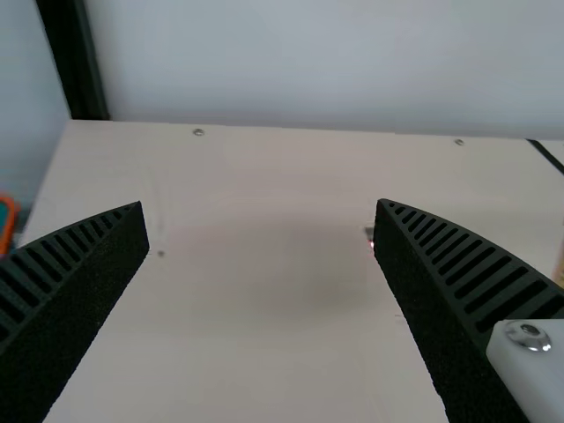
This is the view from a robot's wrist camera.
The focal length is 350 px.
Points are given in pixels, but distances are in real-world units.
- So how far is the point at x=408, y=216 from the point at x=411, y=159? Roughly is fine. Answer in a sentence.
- My estimate is 461 mm.
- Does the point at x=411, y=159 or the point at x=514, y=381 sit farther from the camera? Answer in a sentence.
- The point at x=411, y=159 sits farther back.
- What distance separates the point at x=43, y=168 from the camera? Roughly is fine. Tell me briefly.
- Somewhere near 547 mm.
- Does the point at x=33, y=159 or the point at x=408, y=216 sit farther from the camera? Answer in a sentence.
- The point at x=33, y=159 is further.
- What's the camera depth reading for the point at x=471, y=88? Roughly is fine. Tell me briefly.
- Approximately 602 mm.
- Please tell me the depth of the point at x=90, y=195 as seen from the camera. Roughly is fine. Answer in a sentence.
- Its depth is about 378 mm.
